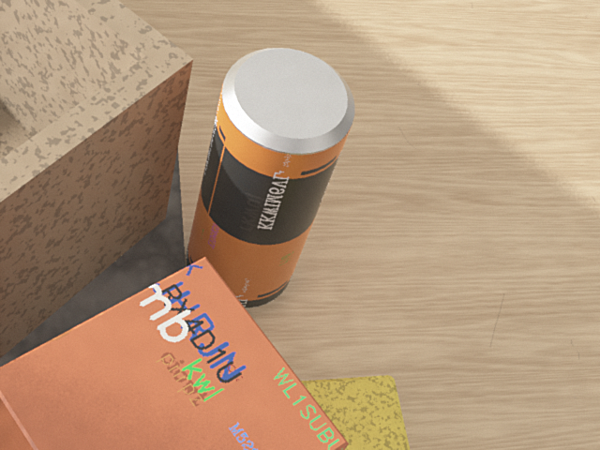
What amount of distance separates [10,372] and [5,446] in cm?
3.7

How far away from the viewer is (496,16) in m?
0.643

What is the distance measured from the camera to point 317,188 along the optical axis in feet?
1.363

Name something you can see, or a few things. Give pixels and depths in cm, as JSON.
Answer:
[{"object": "can", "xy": [268, 169], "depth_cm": 39.4}]

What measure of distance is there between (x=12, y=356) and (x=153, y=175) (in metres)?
0.103

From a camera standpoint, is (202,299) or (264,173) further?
(264,173)

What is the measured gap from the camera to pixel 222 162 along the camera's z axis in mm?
409

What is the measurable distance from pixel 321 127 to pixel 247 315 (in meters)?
0.120

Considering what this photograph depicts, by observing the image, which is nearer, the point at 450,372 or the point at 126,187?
the point at 126,187

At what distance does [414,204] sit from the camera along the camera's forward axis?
0.549 meters

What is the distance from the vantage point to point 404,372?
49.3cm

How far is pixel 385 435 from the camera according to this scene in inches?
16.88

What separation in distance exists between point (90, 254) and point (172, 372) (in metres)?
0.196

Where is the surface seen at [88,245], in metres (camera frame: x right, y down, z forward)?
(-0.094, 0.009, 0.451)

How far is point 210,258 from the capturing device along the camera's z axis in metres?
0.462

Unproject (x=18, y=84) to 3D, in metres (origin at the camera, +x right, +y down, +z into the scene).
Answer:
(-0.137, -0.068, 0.495)

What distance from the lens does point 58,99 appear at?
478 mm

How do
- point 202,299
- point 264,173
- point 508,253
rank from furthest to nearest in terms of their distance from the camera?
point 508,253 → point 264,173 → point 202,299
